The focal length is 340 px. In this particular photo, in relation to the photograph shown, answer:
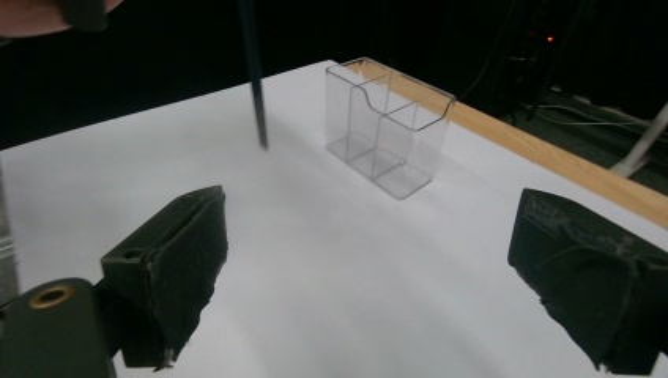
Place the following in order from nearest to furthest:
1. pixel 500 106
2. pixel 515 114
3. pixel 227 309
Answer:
pixel 227 309 → pixel 500 106 → pixel 515 114

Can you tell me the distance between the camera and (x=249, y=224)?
0.331 meters

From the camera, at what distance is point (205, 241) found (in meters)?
0.080

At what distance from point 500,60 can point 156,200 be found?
147.1 cm

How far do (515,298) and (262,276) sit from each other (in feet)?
0.687

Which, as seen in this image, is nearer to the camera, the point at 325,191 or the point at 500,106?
the point at 325,191

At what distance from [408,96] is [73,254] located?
0.352 meters

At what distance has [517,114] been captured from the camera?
1.810 metres

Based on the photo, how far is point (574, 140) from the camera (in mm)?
1645

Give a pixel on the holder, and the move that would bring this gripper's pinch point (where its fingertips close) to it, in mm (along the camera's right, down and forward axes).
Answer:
(389, 125), offset (44, -66, 209)

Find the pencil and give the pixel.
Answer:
[257, 95]

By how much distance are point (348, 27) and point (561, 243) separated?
1.469 metres

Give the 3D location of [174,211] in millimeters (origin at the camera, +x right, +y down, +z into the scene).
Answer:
(-36, 5, 77)

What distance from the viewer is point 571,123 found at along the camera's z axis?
1.757m

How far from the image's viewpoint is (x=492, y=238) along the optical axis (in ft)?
1.068

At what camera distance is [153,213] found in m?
0.339

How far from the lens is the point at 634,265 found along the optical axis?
59 mm

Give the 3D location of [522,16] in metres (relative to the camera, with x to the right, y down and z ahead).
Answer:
(0.716, -0.653, 1.289)

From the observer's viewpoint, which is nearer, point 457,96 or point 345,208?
point 345,208
